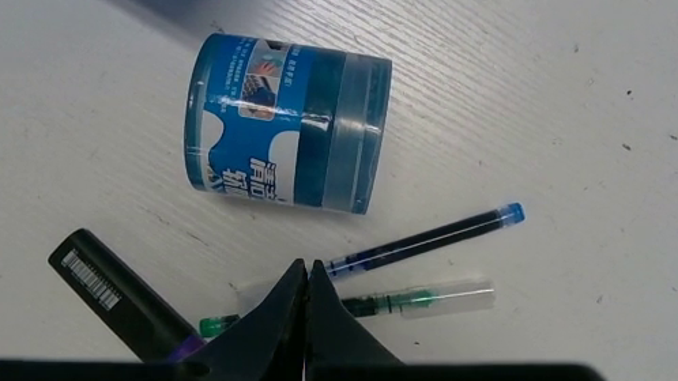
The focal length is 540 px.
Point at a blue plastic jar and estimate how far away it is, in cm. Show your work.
Location: (282, 119)
Opposite edges: (187, 108), (381, 137)
Span in pixels = √((381 - 187)² + (137 - 108)²) = 196 px
Physical span ≈ 6.9 cm
Depth = focal length · physical span / span in pixels = 540 · 6.9 / 196 = 19.0 cm
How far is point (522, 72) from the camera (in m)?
0.24
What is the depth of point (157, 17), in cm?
24.4
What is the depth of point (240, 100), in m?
0.19
